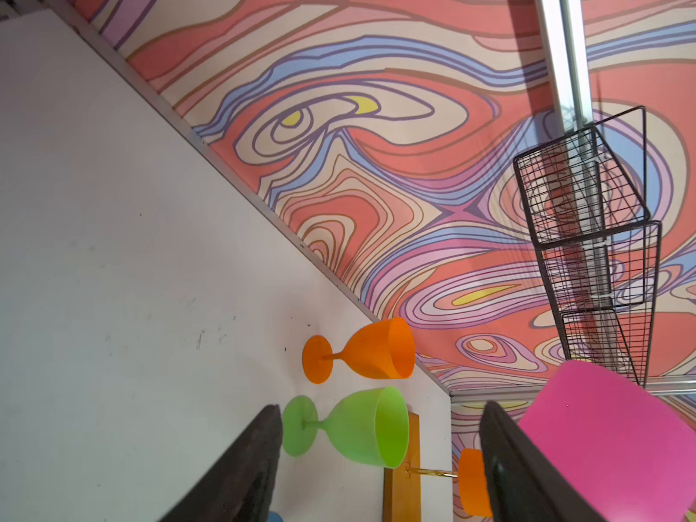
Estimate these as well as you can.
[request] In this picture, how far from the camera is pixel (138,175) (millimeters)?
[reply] 373 mm.
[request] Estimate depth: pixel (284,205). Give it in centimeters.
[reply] 53.7 cm.
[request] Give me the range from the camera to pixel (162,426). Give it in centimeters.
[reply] 32.8 cm.
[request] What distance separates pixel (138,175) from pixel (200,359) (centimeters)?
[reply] 21.8 cm.
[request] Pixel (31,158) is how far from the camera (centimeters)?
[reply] 30.5 cm.
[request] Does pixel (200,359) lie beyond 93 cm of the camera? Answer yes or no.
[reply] No.
